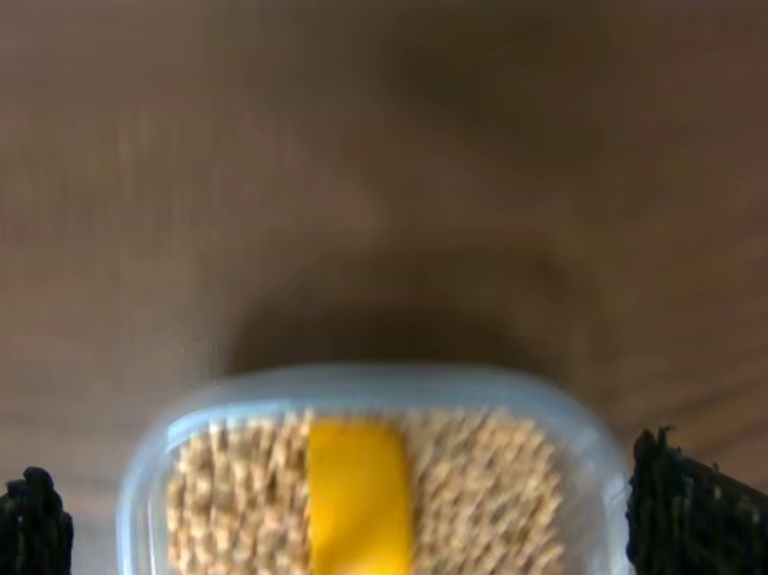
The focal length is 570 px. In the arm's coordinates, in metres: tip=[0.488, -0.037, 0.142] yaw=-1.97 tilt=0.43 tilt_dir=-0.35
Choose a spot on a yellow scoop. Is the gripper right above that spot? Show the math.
Yellow scoop: at (357, 511)
Where the gripper would land: (337, 418)
Error right in the image ≈ 0.007 m
Error up in the image ≈ -0.024 m
Image right, in the arm's axes = (cos(yaw), sin(yaw)) = (cos(-1.97), sin(-1.97)) = (-0.389, -0.921)
Image up, in the arm's axes = (-sin(yaw), cos(yaw)) = (0.921, -0.389)
Move = error right · image right + error up · image up = 0.007 · (-0.389, -0.921) + (-0.024) · (0.921, -0.389) = (-0.025, 0.003) m
Goal = tip + move = (0.488, -0.037) + (-0.025, 0.003) = (0.463, -0.034) m
Length of the move = √((-0.025)² + 0.003²) = 0.025 m
Lined up (within 0.02 m)? 0.025 ≥ 0.02, so no
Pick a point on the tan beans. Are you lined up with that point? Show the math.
Tan beans: at (233, 523)
Where the gripper would land: (337, 418)
Error right in the image ≈ -0.034 m
Error up in the image ≈ -0.036 m
Image right, in the arm's axes = (cos(yaw), sin(yaw)) = (cos(-1.97), sin(-1.97)) = (-0.389, -0.921)
Image up, in the arm's axes = (-sin(yaw), cos(yaw)) = (0.921, -0.389)
Move = error right · image right + error up · image up = -0.034 · (-0.389, -0.921) + (-0.036) · (0.921, -0.389) = (-0.020, 0.045) m
Goal = tip + move = (0.488, -0.037) + (-0.020, 0.045) = (0.468, 0.008) m
Length of the move = √((-0.020)² + 0.045²) = 0.049 m
Lined up (within 0.02 m)? 0.049 ≥ 0.02, so no
